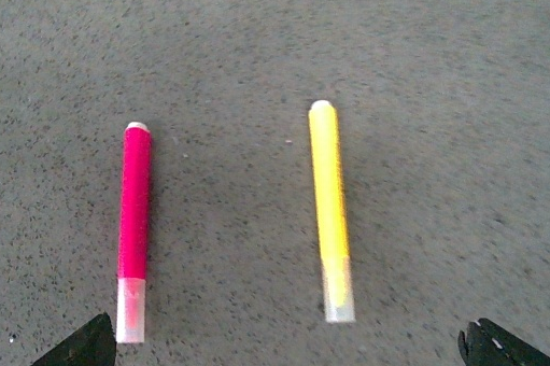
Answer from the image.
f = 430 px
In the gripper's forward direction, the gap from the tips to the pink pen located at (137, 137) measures 0.176 m.
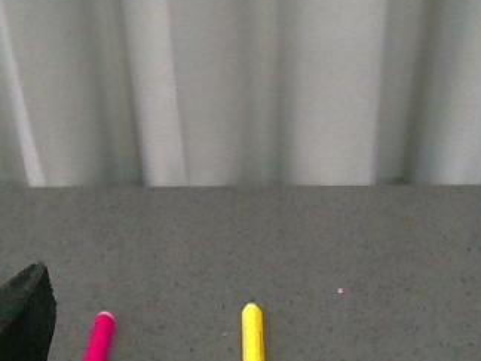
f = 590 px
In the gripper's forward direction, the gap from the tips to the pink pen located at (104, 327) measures 0.246 m.
